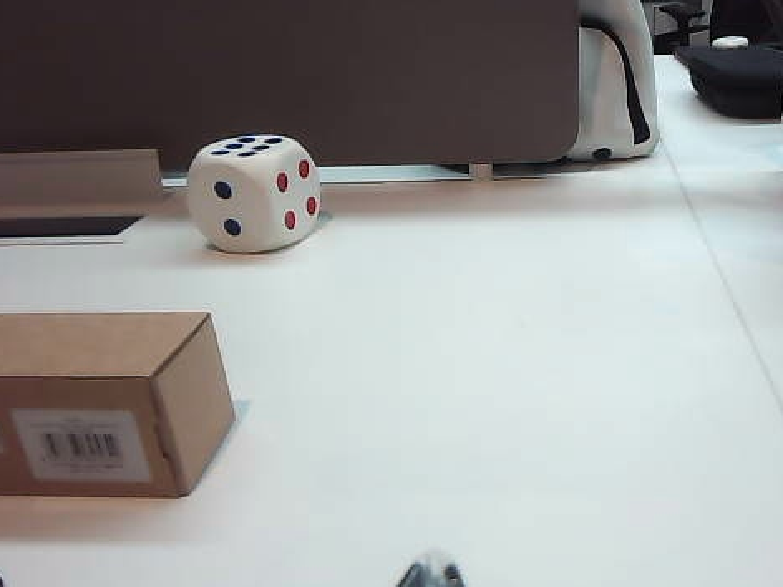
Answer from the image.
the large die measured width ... 0.107 m
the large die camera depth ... 0.603 m
